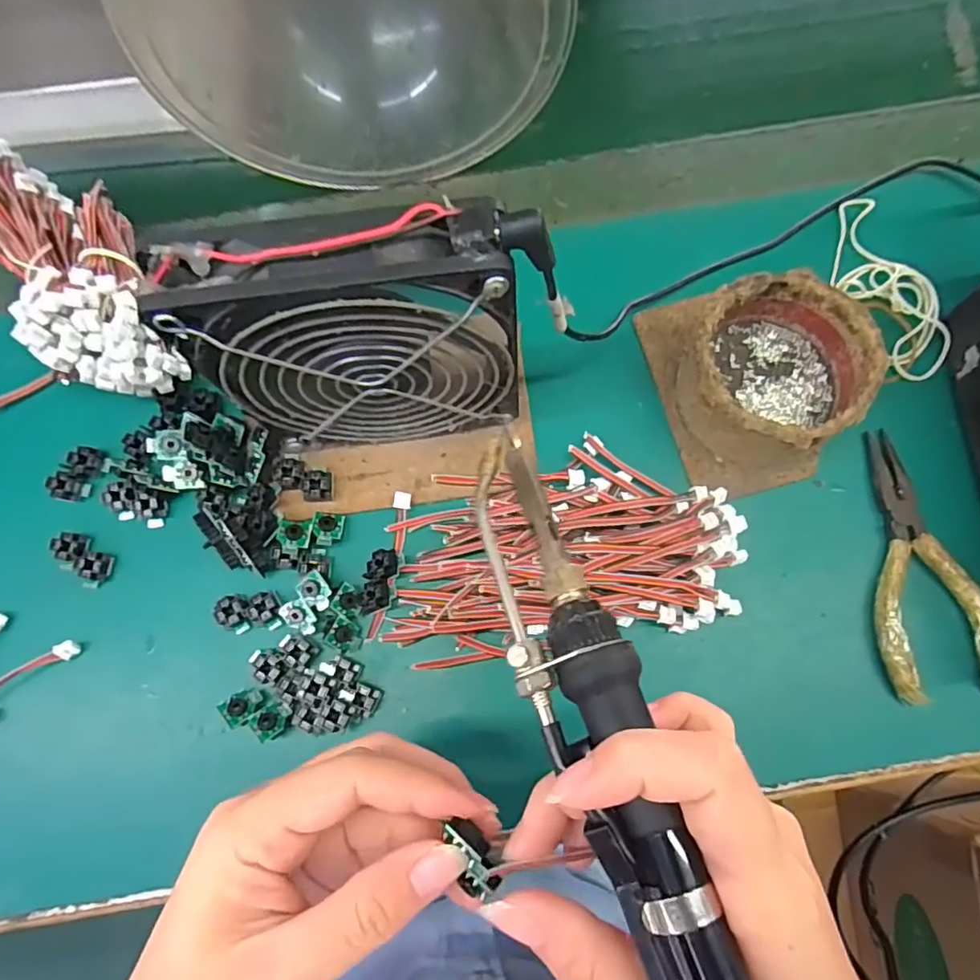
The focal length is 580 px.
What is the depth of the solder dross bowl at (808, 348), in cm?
27.9
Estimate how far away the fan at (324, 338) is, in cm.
23.5
